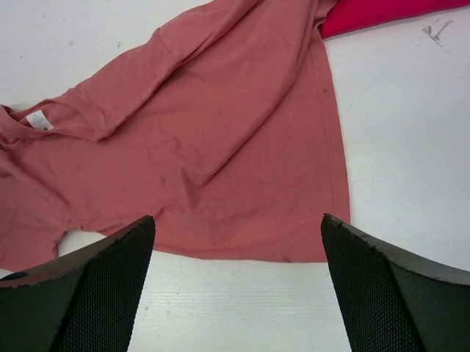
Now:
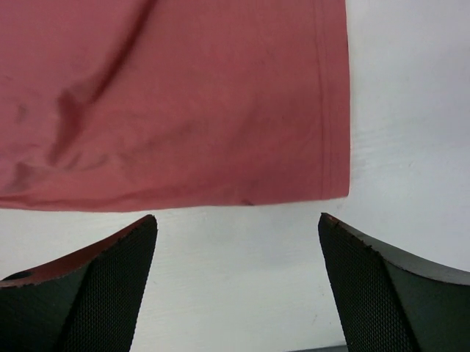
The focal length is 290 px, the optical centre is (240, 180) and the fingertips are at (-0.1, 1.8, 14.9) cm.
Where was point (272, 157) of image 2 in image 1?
[302, 232]
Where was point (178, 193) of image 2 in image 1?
[242, 250]
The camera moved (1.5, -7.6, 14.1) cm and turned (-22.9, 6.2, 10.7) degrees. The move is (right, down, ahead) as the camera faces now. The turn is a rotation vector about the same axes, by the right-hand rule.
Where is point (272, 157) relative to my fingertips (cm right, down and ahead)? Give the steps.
Match in image 1: (302, 232)
Lens distortion: small
Corrected for the turn = (302, 232) rotated by (22.9, -6.2, -10.7) degrees = (268, 106)
Shift in y = 106 − 157 = -51 px
Pixels from centre = 106 − 180 = -74 px
Depth = (focal length × move down − pixels from centre × move ahead) / shift = (290 × (-7.6) − (-74) × 14.1) / (-51) = (-2204 − (-1043.4)) / (-51) = -1160.6 / (-51) = 22.8 cm
Right of the camera = (x − centre x) × depth / focal length = (272 − 240) × 22.8 / 290 = 2.5 cm
Down from the camera = (y − centre y) × depth / focal length = (157 − 180) × 22.8 / 290 = -1.8 cm
Offset = (right, down, depth) − fingertips = (2.5, -1.8, 22.8) − (-0.1, 1.8, 14.9) = (2.6, -3.6, 7.9) cm
Between the fingers? no
